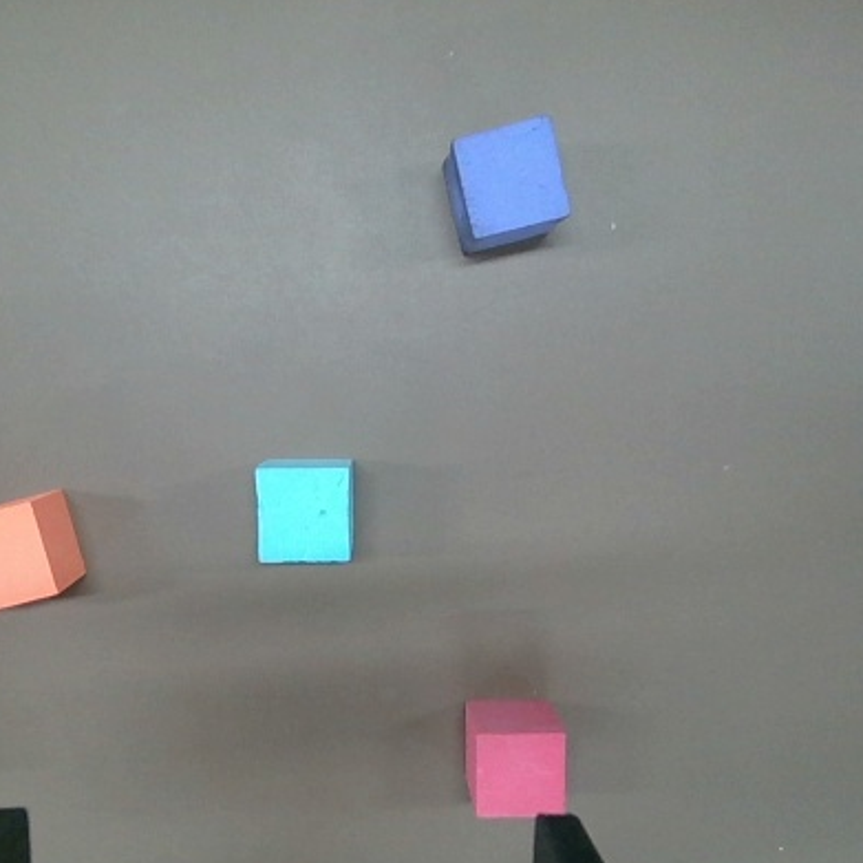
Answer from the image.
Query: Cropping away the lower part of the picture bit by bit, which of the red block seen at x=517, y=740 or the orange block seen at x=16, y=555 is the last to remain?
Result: the orange block
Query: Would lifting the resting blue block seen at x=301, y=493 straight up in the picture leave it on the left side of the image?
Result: yes
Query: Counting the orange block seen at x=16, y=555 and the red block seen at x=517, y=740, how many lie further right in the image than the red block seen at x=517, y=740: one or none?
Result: none
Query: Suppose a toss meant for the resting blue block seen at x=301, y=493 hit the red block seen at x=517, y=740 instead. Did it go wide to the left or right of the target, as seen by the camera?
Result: right
